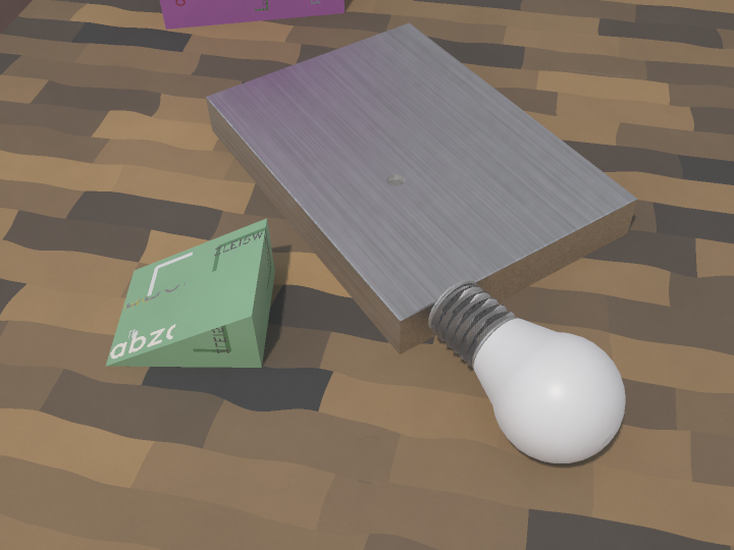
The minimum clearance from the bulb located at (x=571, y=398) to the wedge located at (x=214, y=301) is 2.6 inches.
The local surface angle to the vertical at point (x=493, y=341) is 54 deg.
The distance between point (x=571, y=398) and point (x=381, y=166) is 6.0 inches.
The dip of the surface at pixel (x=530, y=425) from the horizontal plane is 68 deg.
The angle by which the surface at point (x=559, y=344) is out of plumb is 72 deg.
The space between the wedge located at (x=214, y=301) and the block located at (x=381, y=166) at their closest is 0.8 inches.
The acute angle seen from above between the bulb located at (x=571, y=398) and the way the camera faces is 37 deg.
